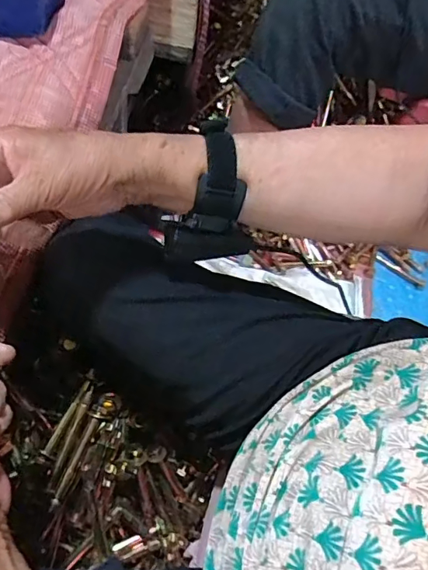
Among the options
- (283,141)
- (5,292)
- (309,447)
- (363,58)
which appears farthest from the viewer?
(363,58)

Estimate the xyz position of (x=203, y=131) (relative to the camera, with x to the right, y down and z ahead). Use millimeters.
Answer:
(-10, -115, 355)

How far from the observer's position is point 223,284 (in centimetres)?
42.9

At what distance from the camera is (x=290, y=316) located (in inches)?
16.69

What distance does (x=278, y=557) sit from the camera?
278 mm

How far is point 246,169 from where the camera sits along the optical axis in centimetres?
34.5

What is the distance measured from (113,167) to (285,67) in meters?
0.483

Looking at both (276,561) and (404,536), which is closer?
(404,536)

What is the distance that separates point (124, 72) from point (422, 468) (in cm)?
64.9

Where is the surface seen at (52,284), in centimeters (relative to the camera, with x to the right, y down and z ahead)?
(-15.0, 0.0, 41.9)

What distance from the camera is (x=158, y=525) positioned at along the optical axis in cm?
53.8

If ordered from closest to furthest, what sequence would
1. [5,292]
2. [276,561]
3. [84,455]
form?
[276,561]
[5,292]
[84,455]

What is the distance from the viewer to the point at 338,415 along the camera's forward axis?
1.062 ft

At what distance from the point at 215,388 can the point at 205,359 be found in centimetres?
2.8

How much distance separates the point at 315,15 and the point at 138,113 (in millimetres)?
552

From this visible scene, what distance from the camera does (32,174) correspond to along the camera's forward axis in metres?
0.297

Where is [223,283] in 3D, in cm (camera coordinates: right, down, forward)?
(0.7, -0.1, 43.0)

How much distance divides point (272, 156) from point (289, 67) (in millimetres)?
428

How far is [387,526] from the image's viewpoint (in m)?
0.242

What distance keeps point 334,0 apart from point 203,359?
1.834ft

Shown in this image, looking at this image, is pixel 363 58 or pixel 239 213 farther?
pixel 363 58

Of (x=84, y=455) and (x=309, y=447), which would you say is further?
(x=84, y=455)

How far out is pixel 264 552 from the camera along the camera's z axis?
0.290m
